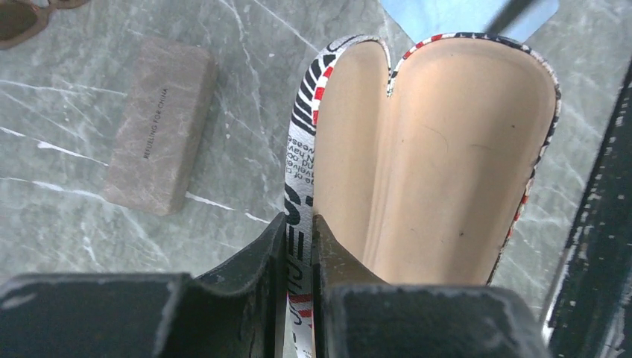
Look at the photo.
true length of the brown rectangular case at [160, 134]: 15.8 centimeters
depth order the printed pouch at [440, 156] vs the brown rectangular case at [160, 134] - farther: the brown rectangular case
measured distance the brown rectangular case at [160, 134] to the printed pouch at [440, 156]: 25.0 centimeters
